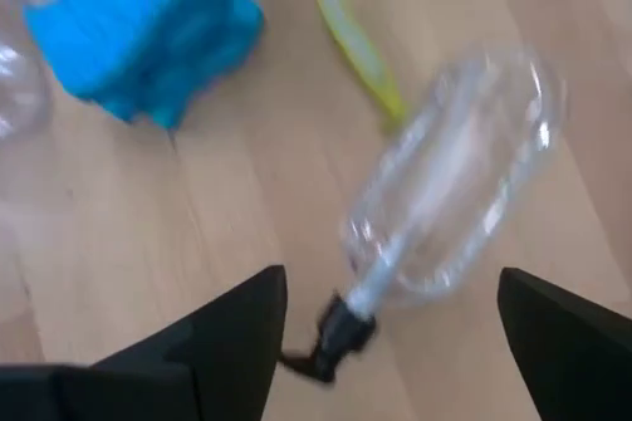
Query: lateral/vertical alignment correction for the bottle located at (447, 189)
I need it in cm. Count right and down as positive.
Result: [+3.6, -0.2]
